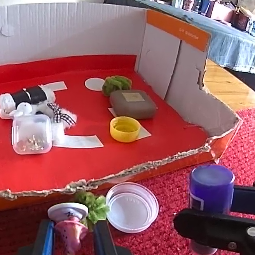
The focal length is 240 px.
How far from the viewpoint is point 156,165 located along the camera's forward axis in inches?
6.10

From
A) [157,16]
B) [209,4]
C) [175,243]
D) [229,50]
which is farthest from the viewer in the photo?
[209,4]

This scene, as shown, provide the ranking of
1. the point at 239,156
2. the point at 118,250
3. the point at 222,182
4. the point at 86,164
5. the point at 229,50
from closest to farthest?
the point at 118,250, the point at 222,182, the point at 86,164, the point at 239,156, the point at 229,50

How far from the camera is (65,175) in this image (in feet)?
0.602

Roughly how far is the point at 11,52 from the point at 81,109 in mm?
123

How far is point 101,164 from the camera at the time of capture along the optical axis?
20.4 cm

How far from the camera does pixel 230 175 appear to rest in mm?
129

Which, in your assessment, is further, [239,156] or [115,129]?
[239,156]

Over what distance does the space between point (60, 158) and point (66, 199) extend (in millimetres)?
54

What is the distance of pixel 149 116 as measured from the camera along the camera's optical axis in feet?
0.895

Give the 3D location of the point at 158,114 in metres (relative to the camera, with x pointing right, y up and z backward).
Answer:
(0.038, 0.016, -0.291)

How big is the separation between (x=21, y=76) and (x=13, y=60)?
2.5 centimetres

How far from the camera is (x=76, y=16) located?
294mm

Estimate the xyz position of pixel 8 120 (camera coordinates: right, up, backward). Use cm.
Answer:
(-12.2, 1.0, -22.7)

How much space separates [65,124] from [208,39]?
18.3 cm

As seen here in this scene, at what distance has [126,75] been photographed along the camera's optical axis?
1.191 feet

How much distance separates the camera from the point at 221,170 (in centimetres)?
13.5

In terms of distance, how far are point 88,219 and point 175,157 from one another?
2.81 inches

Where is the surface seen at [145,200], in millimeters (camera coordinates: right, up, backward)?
(15, -58, -183)

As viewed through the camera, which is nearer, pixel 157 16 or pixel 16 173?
pixel 16 173

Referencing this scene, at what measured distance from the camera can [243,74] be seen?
4.510 ft

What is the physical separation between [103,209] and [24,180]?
69mm

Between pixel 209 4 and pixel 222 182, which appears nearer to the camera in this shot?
pixel 222 182
